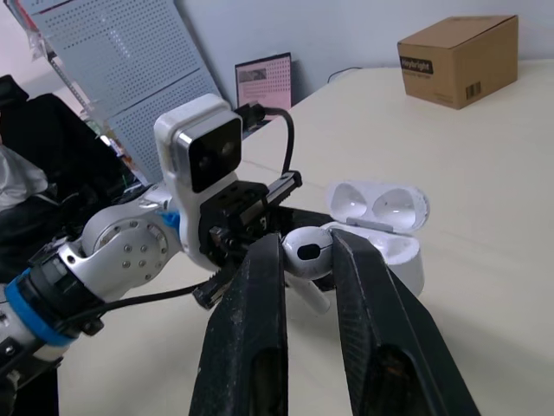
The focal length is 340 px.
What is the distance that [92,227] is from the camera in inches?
9.20

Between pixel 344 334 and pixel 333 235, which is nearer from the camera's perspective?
pixel 344 334

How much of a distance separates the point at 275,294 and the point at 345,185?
0.113m

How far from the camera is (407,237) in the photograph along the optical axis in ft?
0.462

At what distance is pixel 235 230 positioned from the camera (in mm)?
201

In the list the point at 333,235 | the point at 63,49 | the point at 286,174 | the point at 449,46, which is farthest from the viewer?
the point at 63,49

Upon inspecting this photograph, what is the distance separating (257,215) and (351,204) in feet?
0.219

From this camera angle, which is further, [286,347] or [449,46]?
[449,46]

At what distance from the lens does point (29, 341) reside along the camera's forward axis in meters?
0.221

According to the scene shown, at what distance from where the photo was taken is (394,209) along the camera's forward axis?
0.495ft

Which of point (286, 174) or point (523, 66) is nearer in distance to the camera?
point (286, 174)

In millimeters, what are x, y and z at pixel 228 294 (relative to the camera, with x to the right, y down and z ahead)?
(-10, 19, 73)

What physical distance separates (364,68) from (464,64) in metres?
0.383

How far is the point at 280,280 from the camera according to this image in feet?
0.239

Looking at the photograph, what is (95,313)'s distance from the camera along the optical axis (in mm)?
237

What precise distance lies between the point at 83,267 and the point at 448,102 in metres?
0.524

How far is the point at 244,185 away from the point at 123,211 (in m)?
0.091

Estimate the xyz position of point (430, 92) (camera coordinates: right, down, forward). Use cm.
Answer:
(24.7, -18.6, 54.0)

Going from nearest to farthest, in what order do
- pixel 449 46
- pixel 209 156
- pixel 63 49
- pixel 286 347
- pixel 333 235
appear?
pixel 286 347 → pixel 333 235 → pixel 209 156 → pixel 449 46 → pixel 63 49

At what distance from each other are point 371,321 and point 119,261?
0.215 meters

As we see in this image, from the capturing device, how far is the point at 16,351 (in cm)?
21.9

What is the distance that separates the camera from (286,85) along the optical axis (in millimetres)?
1048

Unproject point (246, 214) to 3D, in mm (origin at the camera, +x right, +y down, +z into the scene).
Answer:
(-19, 4, 207)
